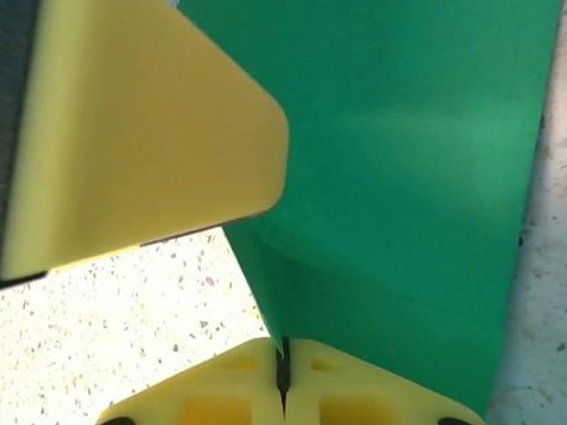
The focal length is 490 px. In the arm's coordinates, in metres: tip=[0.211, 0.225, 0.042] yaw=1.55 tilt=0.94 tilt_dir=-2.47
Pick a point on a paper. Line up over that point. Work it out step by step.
Paper: pixel (413, 131)
Spot straight below the gripper: (375, 349)
Error right in the image ≈ 0.013 m
Error up in the image ≈ 0.053 m
Image right, in the arm's axes = (cos(yaw), sin(yaw)) = (cos(1.55), sin(1.55)) = (0.021, 1.000)
Image up, in the arm's axes = (-sin(yaw), cos(yaw)) = (-1.000, 0.021)
Move = error right * image right + error up * image up = 0.013 * (0.021, 1.000) + 0.053 * (-1.000, 0.021) = (-0.053, 0.014) m
Goal = tip + move = (0.211, 0.225) + (-0.053, 0.014) = (0.158, 0.239) m
Distance to move = sqrt((-0.053)^2 + 0.014^2) = 0.055 m
Lined up before the move (within 0.02 m)? 0.055 >= 0.02, so no
